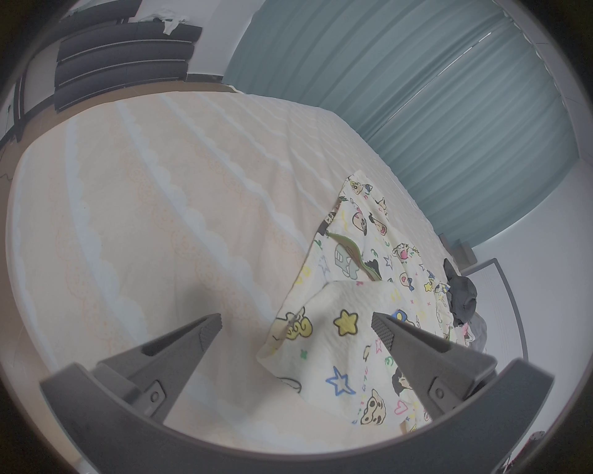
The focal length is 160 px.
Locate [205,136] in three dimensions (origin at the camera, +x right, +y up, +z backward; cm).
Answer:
(-12.0, 13.3, -17.3)

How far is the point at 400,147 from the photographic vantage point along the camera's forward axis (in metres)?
1.105

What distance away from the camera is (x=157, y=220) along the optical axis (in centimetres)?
10.0

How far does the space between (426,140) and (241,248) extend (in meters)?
1.617

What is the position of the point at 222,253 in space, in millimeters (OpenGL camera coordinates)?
(-58, -13, -120)

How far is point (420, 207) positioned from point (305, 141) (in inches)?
61.78

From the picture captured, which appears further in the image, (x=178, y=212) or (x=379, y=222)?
(x=379, y=222)

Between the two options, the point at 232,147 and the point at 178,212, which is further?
the point at 232,147

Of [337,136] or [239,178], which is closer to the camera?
[239,178]

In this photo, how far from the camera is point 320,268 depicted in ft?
0.530

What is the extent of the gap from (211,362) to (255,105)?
0.468 meters

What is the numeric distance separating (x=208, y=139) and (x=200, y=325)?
211 mm

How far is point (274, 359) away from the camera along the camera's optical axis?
0.092 meters

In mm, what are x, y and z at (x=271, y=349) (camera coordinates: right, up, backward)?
(-17, -79, -97)

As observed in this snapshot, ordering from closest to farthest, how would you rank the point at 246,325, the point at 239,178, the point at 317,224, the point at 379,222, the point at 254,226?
the point at 246,325
the point at 254,226
the point at 239,178
the point at 317,224
the point at 379,222

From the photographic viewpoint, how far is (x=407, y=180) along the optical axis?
1246 mm

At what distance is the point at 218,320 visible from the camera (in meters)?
0.087

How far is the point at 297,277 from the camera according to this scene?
0.143 m

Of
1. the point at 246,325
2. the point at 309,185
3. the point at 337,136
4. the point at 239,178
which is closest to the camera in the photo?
the point at 246,325

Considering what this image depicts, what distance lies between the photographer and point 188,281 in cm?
9.5

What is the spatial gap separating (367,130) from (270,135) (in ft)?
4.310

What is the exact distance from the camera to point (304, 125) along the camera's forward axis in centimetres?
41.2

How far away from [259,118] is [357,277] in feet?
1.139
